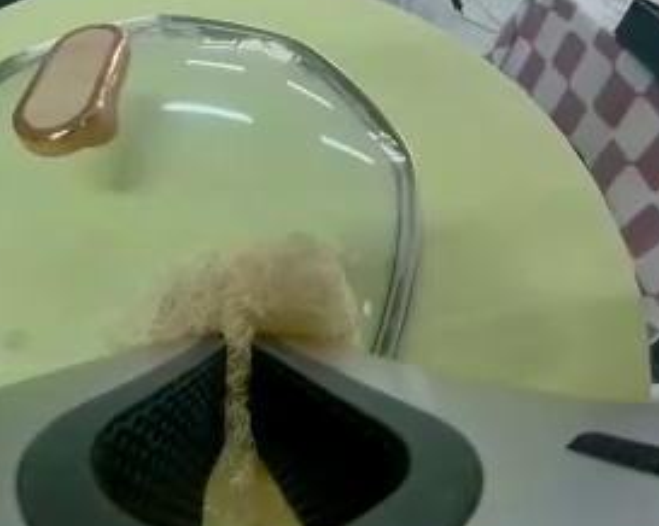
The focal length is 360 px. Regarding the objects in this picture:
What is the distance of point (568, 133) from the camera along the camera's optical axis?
0.66 meters

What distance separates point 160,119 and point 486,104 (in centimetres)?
22.2

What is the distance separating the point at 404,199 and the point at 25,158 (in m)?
0.21

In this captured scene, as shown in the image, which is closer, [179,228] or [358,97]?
[179,228]

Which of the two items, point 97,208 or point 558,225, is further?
point 558,225

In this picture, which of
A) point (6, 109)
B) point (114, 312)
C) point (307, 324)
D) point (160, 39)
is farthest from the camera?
point (160, 39)

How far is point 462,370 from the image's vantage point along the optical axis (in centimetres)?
16.4

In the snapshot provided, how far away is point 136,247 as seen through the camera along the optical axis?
6.07 inches

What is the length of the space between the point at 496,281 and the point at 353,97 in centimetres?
13.1

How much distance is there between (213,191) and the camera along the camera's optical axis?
0.17m

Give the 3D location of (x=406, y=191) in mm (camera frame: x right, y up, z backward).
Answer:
(41, 36, -192)

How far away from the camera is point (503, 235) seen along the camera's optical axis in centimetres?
19.7

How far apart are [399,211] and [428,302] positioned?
4.7cm

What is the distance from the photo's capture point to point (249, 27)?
0.22 metres

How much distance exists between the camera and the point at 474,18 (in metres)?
1.85

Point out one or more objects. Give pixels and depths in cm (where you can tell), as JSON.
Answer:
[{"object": "glass pot lid", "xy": [160, 170]}, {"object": "amber knob", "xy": [73, 88], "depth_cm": 9.7}]

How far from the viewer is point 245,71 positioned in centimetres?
21.4

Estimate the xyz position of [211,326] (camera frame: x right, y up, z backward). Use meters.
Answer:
(-0.035, -0.020, -0.108)
